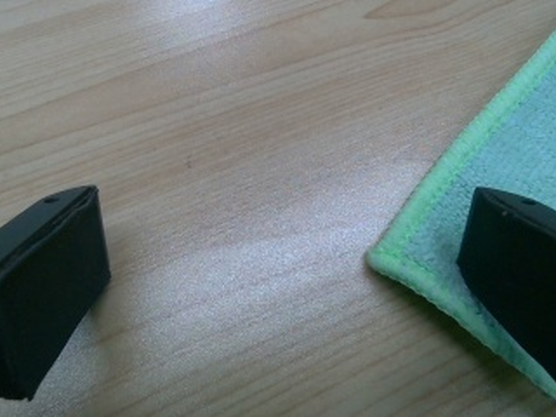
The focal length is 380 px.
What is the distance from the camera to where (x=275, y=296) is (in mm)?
94

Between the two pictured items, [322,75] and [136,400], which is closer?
[136,400]

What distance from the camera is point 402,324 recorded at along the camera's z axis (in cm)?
9.4

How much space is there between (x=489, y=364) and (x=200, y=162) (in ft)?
0.29

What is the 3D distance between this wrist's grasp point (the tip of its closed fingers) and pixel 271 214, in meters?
0.01

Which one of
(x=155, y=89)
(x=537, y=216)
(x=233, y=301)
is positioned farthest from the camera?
(x=155, y=89)

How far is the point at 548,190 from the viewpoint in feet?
0.33

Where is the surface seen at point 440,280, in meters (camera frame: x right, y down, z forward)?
(0.036, 0.016, 0.086)

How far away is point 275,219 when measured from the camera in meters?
0.10

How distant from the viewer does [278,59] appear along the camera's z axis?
0.411ft

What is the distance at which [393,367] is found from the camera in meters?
0.09

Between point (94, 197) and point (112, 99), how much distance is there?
50 millimetres

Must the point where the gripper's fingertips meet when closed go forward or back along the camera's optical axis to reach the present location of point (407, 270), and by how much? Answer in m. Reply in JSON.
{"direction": "back", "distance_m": 0.025}

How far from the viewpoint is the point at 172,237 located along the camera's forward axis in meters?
0.10

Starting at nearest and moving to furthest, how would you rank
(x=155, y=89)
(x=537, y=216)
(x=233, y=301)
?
1. (x=537, y=216)
2. (x=233, y=301)
3. (x=155, y=89)

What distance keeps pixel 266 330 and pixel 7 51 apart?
0.403 feet

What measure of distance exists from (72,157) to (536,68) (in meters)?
0.14

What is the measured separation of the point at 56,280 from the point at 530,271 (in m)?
0.09

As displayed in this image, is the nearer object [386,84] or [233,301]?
[233,301]

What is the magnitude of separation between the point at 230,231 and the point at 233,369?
1.33 inches

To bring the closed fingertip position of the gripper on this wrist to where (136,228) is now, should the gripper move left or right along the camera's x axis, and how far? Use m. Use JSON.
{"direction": "left", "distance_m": 0.042}

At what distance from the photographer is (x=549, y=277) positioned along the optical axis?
6.8 cm

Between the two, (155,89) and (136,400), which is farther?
(155,89)

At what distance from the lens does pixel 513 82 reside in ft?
0.37

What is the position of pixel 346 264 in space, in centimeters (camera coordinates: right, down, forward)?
(1.8, 1.5, 9.9)

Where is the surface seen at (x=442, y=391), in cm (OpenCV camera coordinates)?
(3.8, 4.2, 8.8)

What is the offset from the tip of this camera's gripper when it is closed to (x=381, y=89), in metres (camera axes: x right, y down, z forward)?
(0.029, -0.045, 0.010)
